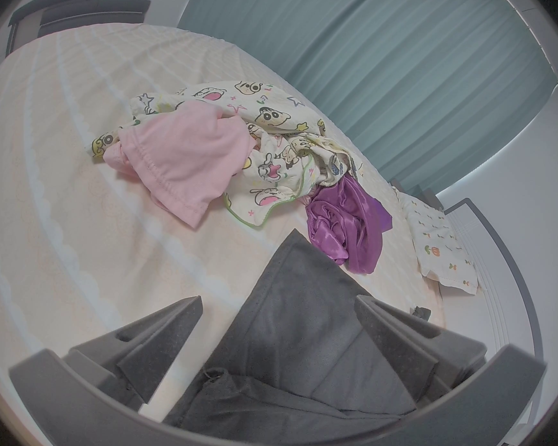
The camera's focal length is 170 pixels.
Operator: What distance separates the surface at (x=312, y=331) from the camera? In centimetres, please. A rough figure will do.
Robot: About 17 cm.
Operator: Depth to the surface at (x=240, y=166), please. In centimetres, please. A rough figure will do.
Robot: 16 cm, roughly.
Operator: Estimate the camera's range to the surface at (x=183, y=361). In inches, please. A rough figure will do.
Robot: Estimated at 4 in.
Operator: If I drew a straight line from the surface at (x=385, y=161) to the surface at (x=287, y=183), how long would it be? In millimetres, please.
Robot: Estimated: 1418 mm.
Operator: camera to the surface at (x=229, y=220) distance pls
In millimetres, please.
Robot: 184 mm, roughly.
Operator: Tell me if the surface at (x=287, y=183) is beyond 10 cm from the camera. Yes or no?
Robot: Yes
